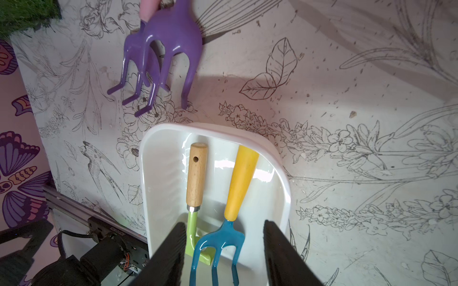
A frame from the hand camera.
[request] Does the wooden handle at [199, 148] lie left or right of the jaws? Answer in JSON.
[reply] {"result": "left"}
[request] Say the depth of the wooden handle at [199, 148]. Report lengths in mm. Answer in JSON.
[reply] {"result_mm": 204}
